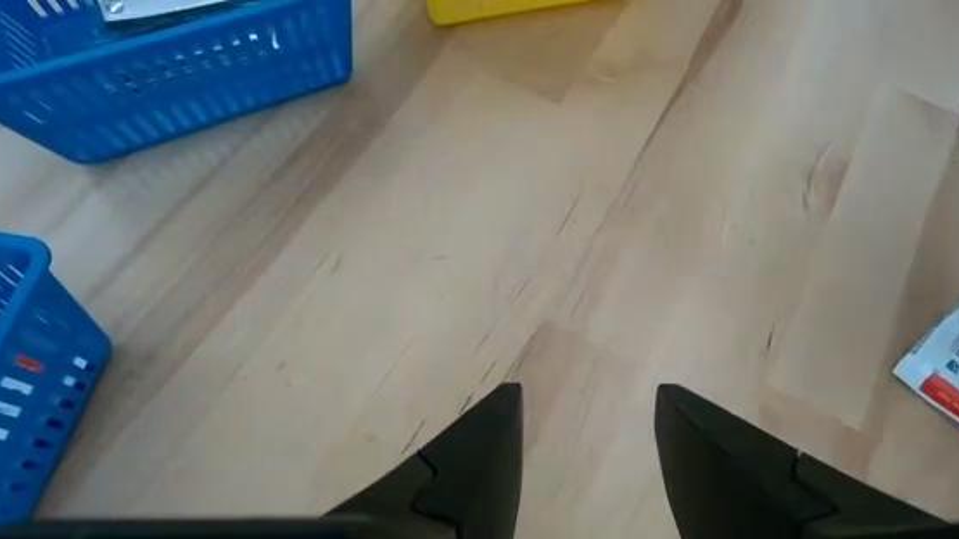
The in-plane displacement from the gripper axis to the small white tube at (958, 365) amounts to 0.160m right and 0.041m down.
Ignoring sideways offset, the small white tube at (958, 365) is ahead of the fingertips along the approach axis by 0.111m.
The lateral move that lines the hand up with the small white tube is 0.160m right.
